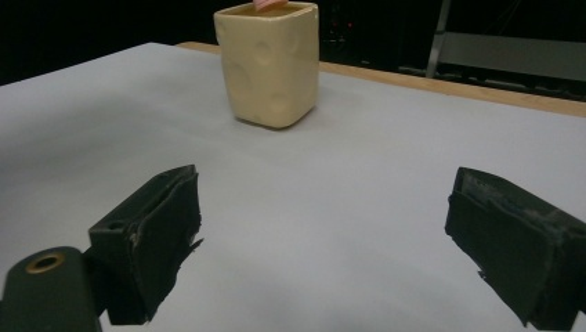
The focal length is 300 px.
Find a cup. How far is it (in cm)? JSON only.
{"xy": [267, 39], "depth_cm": 25.9}
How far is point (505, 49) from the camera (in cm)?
137.9
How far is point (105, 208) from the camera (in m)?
0.23
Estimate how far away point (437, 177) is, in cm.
24.6
